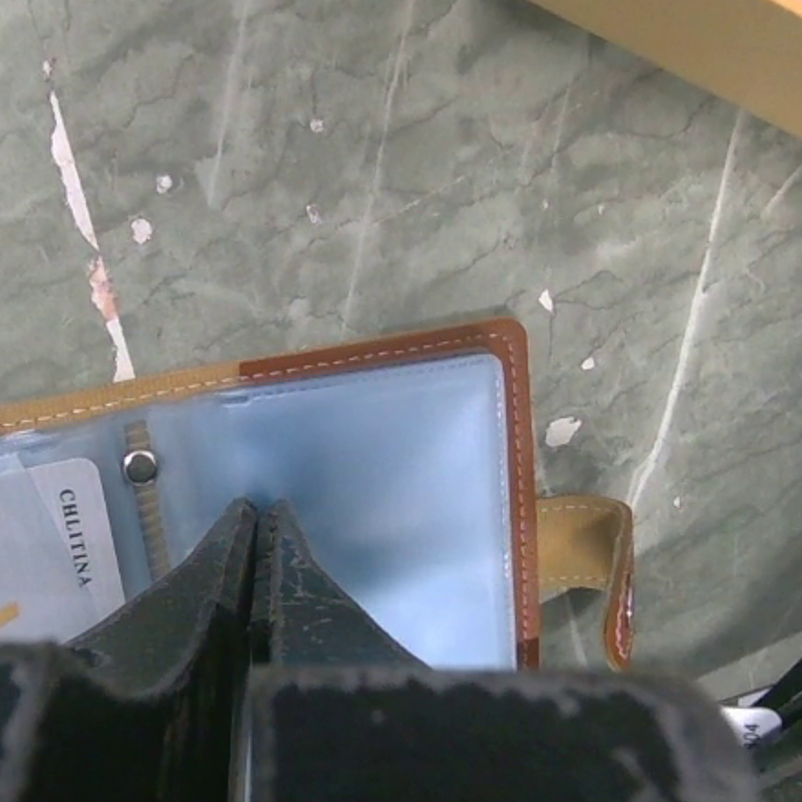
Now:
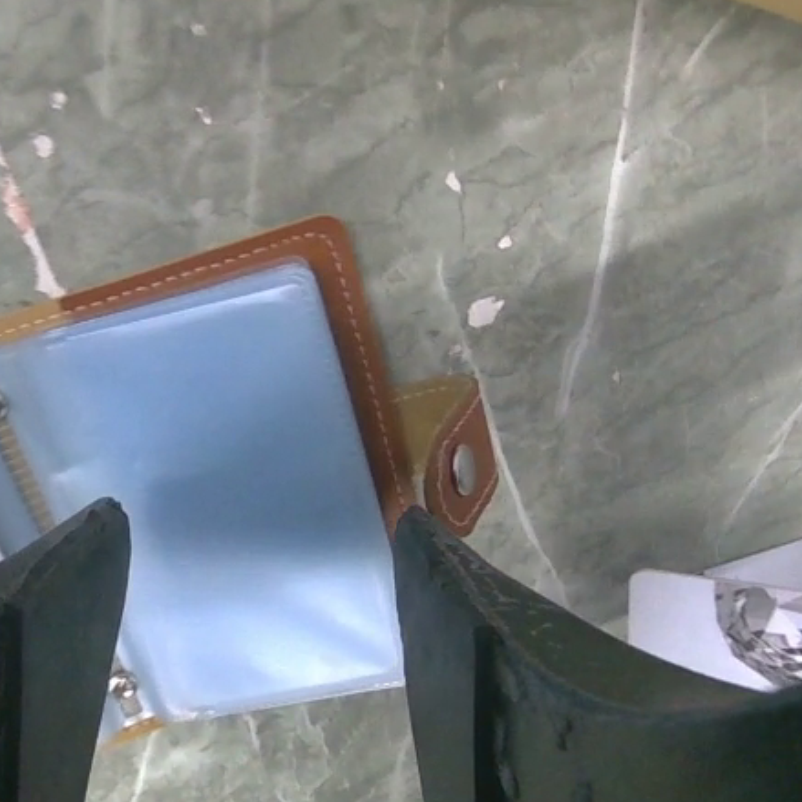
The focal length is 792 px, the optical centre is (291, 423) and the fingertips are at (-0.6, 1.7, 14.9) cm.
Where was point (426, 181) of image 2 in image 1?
[521, 298]
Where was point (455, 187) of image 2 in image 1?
[548, 306]
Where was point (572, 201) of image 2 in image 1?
[654, 328]
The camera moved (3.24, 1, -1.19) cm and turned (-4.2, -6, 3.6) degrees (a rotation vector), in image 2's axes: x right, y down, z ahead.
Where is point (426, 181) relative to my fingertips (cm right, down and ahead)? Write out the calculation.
Same point in image 1: (521, 298)
Lens distortion: small
With the camera's turn undone = (521, 298) rotated by (4.2, 6, -3.6) degrees = (608, 214)
Shift in x = 608 - 426 = 182 px
Pixels from centre = 608 - 291 = 317 px
Depth = (focal length * move right - pixels from centre * move ahead) / shift = (792 * 3.24 - 317 * (-1.19)) / 182 = (2566.08 - (-377.23)) / 182 = 2943.31 / 182 = 16.2 cm
Right of the camera = (x - centre x) * depth / focal length = (426 - 291) * 16.2 / 792 = 2.8 cm
Down from the camera = (y - centre y) * depth / focal length = (181 - 423) * 16.2 / 792 = -4.9 cm
Offset = (right, down, depth) - fingertips = (2.8, -4.9, 16.2) - (-0.6, 1.7, 14.9) = (3.4, -6.6, 1.3) cm
Between the fingers? no
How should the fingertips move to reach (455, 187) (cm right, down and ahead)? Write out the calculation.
Same point in image 1: (548, 306)
Lens distortion: small
With the camera's turn undone = (548, 306) rotated by (4.2, 6, -3.6) degrees = (638, 220)
Shift in x = 638 - 455 = 183 px
Pixels from centre = 638 - 291 = 347 px
Depth = (focal length * move right - pixels from centre * move ahead) / shift = (792 * 3.24 - 347 * (-1.19)) / 183 = (2566.08 - (-412.93)) / 183 = 2979.01 / 183 = 16.3 cm
Right of the camera = (x - centre x) * depth / focal length = (455 - 291) * 16.3 / 792 = 3.4 cm
Down from the camera = (y - centre y) * depth / focal length = (187 - 423) * 16.3 / 792 = -4.9 cm
Offset = (right, down, depth) - fingertips = (3.4, -4.9, 16.3) - (-0.6, 1.7, 14.9) = (4.0, -6.6, 1.4) cm
Between the fingers? no
